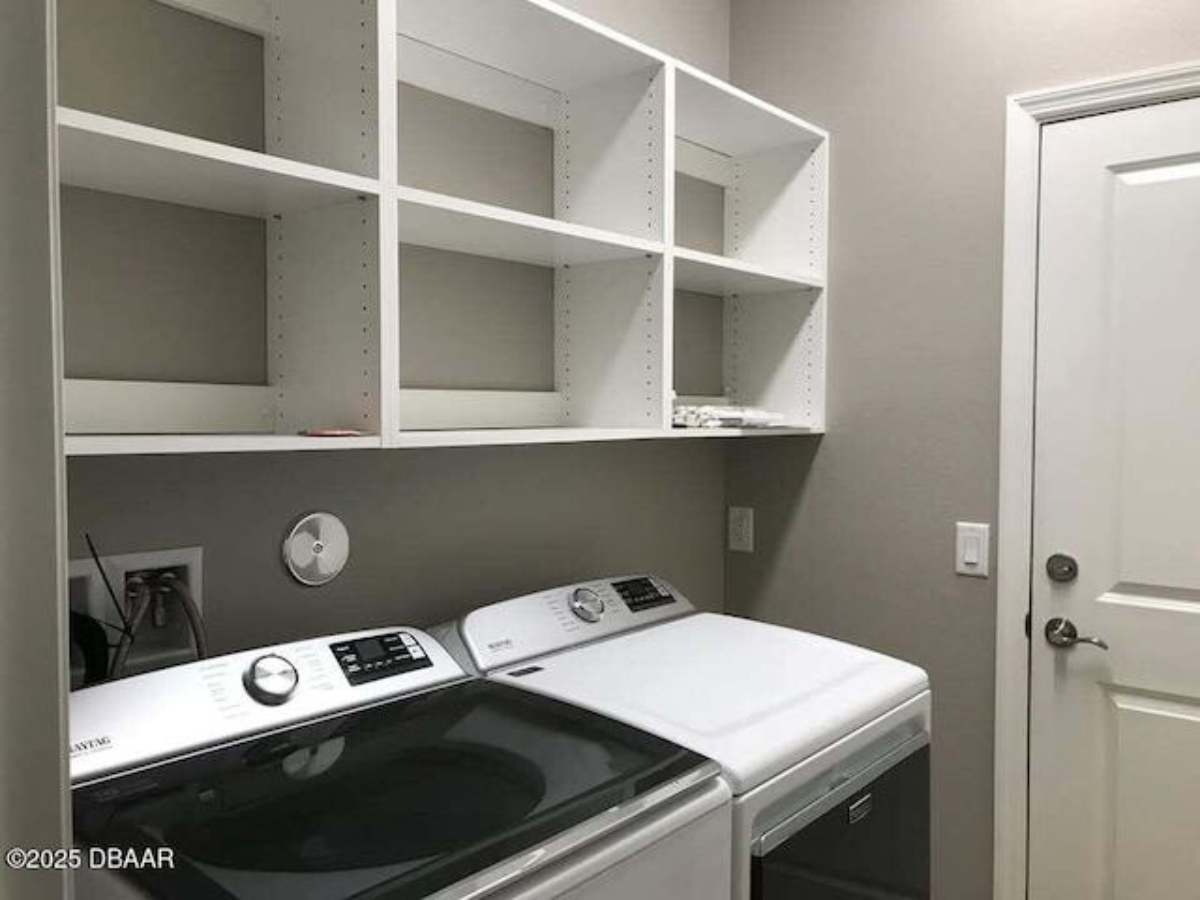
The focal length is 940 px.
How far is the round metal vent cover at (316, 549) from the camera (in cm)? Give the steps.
Endpoints: (315, 512), (315, 587)
Physical span ≈ 12.5 cm
Span in the image = 587 − 512 = 75 px
Distance from the camera = focal length × physical span ÷ span in the image = 940 × 12.5 ÷ 75 = 156.7 cm
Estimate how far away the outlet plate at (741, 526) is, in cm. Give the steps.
Endpoints: (741, 506), (741, 552)
Physical span ≈ 12.3 cm
Span in the image = 552 − 506 = 46 px
Distance from the camera = focal length × physical span ÷ span in the image = 940 × 12.3 ÷ 46 = 251.3 cm
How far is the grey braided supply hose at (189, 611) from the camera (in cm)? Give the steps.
Endpoints: (162, 574), (206, 657)
Physical span ≈ 13.5 cm
Span in the image = √((206 − 162)² + (657 − 574)²) = 94 px
Distance from the camera = focal length × physical span ÷ span in the image = 940 × 13.5 ÷ 94 = 135.0 cm
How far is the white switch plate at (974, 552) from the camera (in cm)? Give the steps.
Endpoints: (973, 522), (971, 577)
Physical span ≈ 12.5 cm
Span in the image = √((973 − 971)² + (577 − 522)²) = 55 px
Distance from the camera = focal length × physical span ÷ span in the image = 940 × 12.5 ÷ 55 = 213.6 cm
